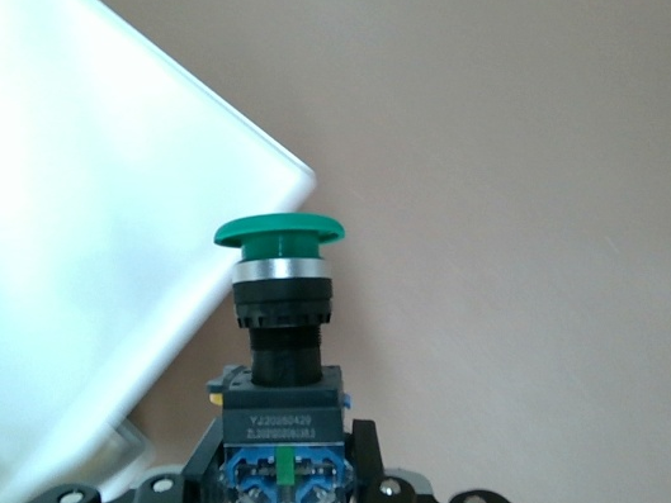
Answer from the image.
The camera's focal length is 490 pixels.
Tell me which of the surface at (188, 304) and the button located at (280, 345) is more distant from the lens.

the surface at (188, 304)

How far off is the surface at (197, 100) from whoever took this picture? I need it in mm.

273 millimeters

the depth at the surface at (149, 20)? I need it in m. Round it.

0.35 meters

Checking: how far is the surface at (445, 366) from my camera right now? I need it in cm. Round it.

31 centimeters

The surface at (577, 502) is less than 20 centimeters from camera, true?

nope

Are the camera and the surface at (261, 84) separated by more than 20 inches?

nope

